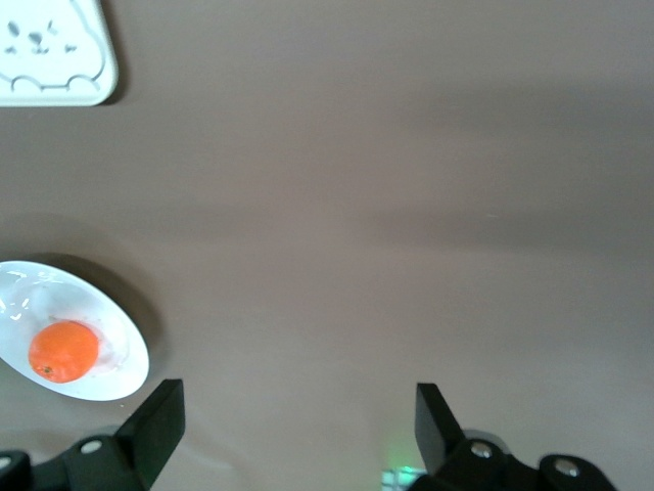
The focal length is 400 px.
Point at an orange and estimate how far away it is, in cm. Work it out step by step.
Location: (63, 352)
Edge pixels: (64, 320), (64, 383)
Apparent span = 383 − 320 = 63 px
Physical span ≈ 7.2 cm
Distance = focal length × physical span ÷ apparent span = 400 × 7.2 ÷ 63 = 45.7 cm
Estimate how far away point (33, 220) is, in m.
0.429
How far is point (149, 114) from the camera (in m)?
0.350
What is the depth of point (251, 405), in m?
0.537
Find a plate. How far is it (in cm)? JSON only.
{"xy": [115, 381], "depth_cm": 51.1}
